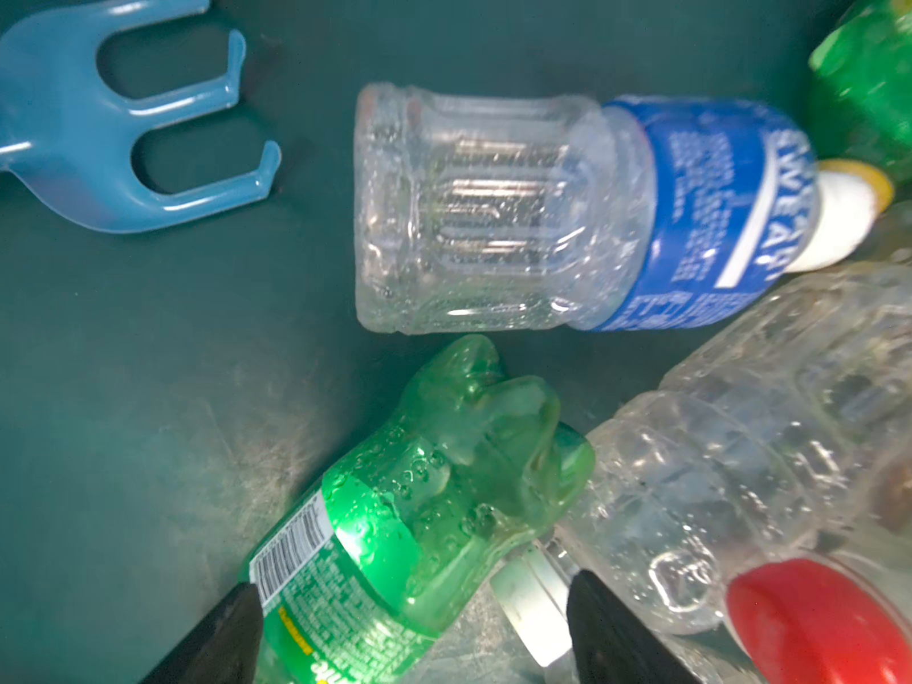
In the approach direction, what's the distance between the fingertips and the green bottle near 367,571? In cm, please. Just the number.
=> 0.7
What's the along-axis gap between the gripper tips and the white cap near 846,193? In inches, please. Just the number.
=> 2.6
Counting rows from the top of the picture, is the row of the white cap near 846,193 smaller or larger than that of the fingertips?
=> smaller
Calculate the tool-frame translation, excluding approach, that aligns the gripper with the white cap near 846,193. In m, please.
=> right by 0.135; up by 0.082
